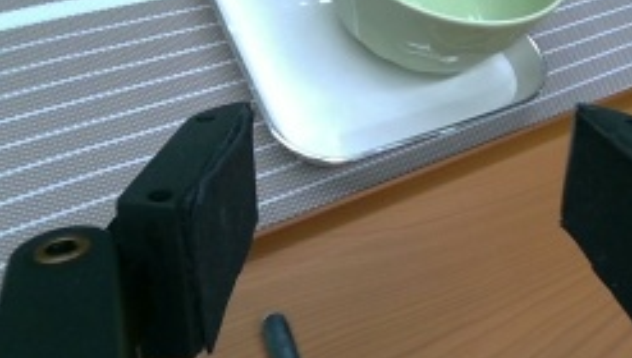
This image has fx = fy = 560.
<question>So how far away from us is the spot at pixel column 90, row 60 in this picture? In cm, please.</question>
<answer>26.4 centimetres</answer>
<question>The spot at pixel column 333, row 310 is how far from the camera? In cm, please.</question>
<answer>21.8 centimetres</answer>
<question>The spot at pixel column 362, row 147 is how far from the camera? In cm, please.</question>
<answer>25.8 centimetres</answer>
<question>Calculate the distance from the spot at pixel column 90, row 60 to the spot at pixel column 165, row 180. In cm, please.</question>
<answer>20.8 centimetres</answer>
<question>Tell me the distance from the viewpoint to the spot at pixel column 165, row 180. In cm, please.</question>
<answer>8.1 centimetres</answer>
